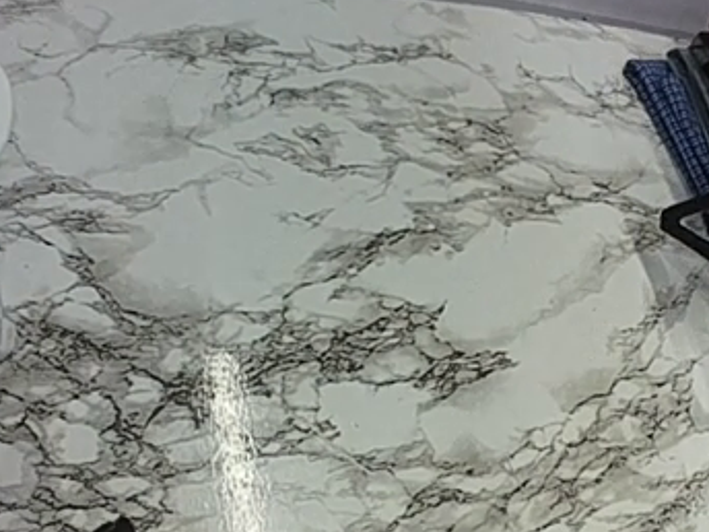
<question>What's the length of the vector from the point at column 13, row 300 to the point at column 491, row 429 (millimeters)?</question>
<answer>approximately 277 mm</answer>
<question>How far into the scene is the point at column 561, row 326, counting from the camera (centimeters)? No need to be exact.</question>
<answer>approximately 44 cm</answer>
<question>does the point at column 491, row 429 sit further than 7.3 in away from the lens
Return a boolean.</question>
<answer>true</answer>
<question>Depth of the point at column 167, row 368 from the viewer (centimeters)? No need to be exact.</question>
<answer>approximately 36 cm</answer>
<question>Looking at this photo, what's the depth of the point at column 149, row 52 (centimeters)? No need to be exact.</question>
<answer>approximately 45 cm</answer>
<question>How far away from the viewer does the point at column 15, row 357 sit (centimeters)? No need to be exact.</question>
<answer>approximately 33 cm</answer>
